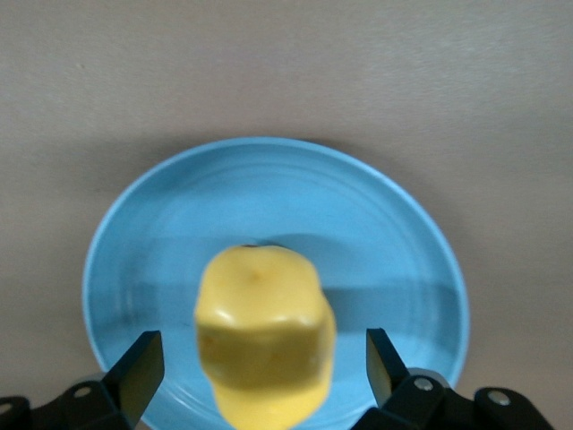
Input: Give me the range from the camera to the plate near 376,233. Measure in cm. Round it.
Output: 18 cm
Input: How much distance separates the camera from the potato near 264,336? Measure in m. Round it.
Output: 0.16 m
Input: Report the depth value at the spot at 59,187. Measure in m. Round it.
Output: 0.20 m
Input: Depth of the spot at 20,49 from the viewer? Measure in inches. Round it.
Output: 7 in
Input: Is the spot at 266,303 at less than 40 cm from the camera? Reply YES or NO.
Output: YES
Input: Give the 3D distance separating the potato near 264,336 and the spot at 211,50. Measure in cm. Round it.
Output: 14 cm
